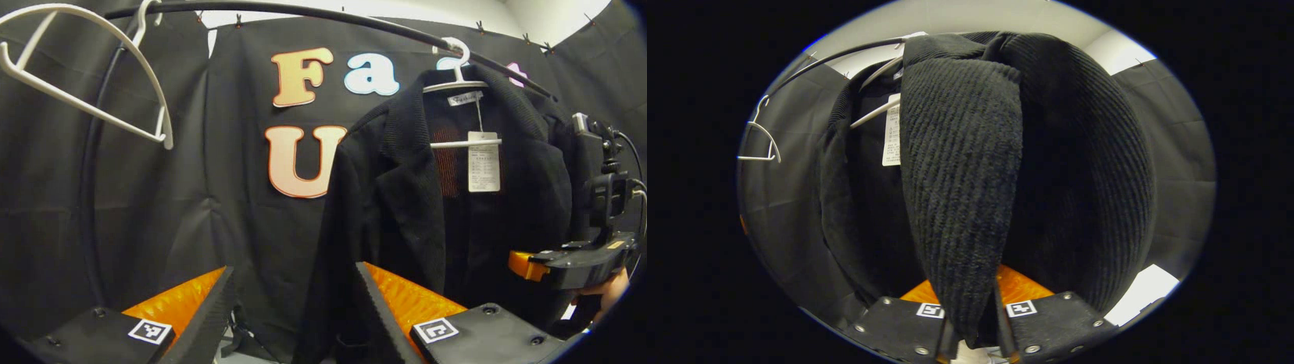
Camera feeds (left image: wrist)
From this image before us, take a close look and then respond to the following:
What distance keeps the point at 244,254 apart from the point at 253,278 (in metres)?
0.123

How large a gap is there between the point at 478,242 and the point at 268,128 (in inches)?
35.26

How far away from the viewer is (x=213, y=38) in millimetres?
1013

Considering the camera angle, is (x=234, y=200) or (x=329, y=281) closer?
(x=329, y=281)

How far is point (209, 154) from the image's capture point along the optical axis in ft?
3.181

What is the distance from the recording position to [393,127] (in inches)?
12.78

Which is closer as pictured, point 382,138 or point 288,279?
point 382,138

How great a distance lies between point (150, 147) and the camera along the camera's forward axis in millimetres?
653

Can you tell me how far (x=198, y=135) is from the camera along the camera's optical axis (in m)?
0.933

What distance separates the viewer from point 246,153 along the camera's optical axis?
3.287 ft

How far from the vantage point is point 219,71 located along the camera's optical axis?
3.266ft

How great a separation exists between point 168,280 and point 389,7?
1959 mm

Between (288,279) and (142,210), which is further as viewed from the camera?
(288,279)

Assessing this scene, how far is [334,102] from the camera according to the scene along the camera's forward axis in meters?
0.938

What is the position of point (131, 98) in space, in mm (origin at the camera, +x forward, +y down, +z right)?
(537, -265, -569)

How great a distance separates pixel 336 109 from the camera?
0.933 meters

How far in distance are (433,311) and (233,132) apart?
105.5 cm

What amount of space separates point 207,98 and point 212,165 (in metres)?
0.361

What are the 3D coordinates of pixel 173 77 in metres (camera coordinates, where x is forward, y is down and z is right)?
(0.744, -0.440, -0.565)

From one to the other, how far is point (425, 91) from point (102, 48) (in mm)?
778

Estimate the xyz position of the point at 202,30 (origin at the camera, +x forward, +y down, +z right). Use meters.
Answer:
(0.909, -0.846, -0.585)

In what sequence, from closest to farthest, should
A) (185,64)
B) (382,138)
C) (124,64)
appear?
(382,138) < (124,64) < (185,64)

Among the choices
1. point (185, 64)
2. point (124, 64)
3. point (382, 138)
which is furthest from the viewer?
point (185, 64)
